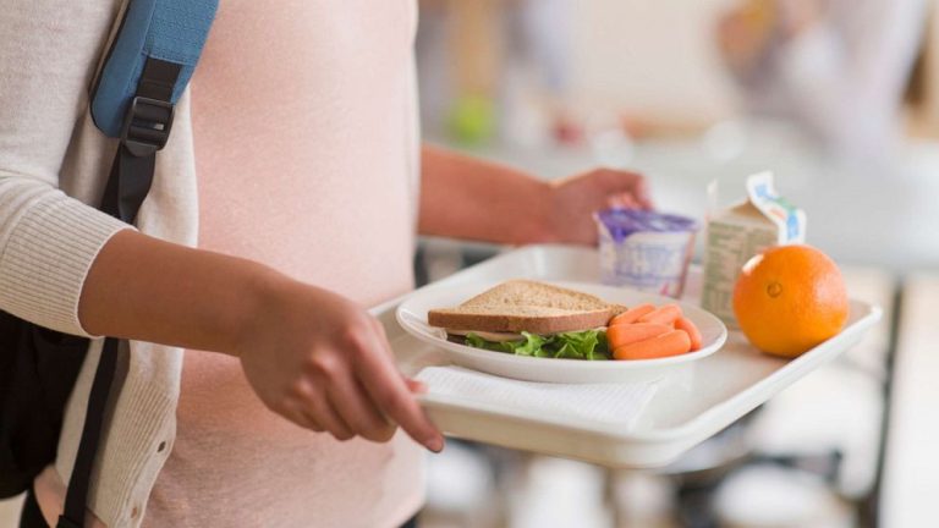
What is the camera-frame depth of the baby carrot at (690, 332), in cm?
125.9
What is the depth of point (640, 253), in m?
1.44
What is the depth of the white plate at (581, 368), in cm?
121.8
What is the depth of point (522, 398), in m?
1.17
